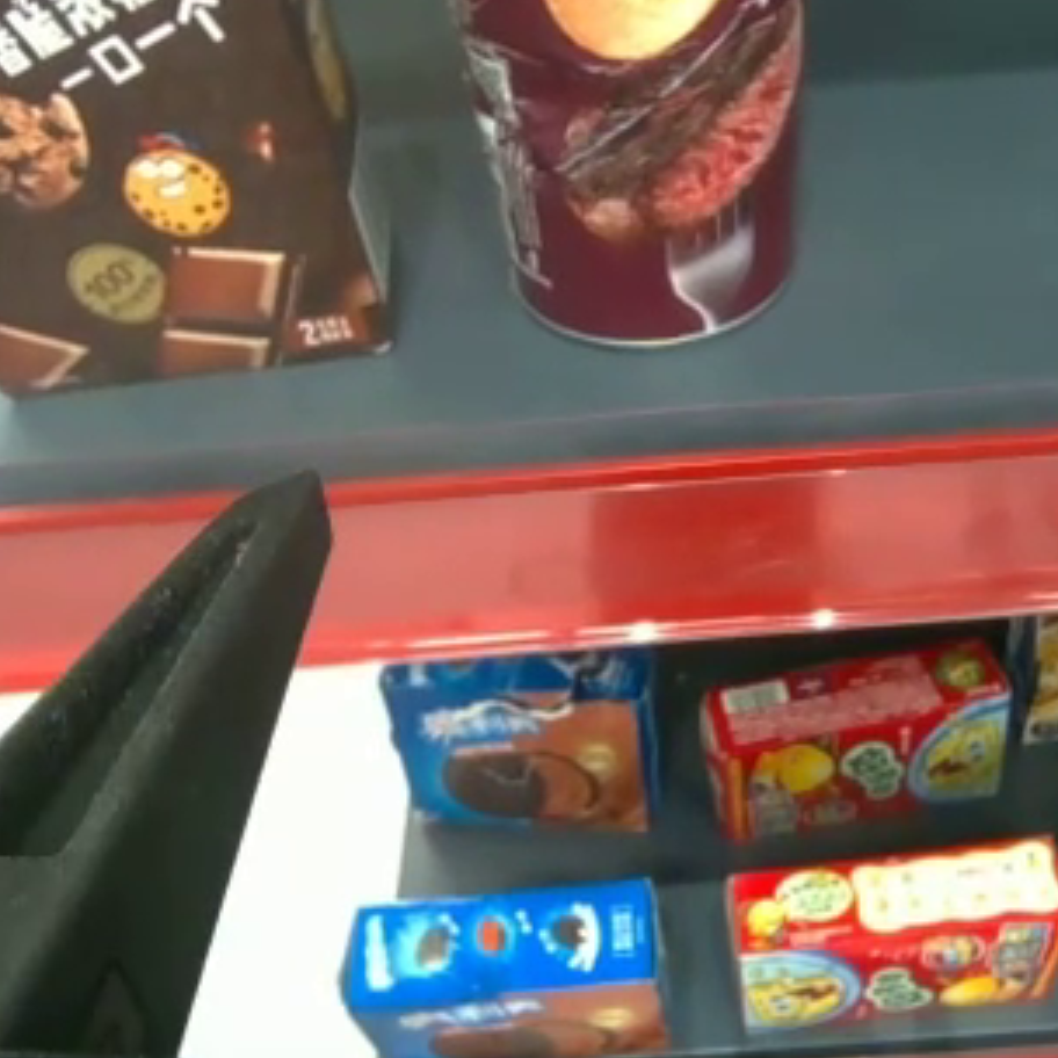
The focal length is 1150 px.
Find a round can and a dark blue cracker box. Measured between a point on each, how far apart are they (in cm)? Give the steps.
Round can: at (628, 40), depth ≈ 20.1 cm
Dark blue cracker box: at (495, 986), depth ≈ 49.3 cm
Gap across the image ≈ 27.9 cm
Depth gap = 49.3 - 20.1 = 29.2 cm
Total distance = sqrt(gap across the image^2 + depth gap^2) = sqrt(27.9^2 + 29.2^2) = 40.4 cm
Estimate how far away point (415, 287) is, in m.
0.272
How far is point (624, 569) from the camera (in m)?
0.242
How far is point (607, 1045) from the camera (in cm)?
53.6
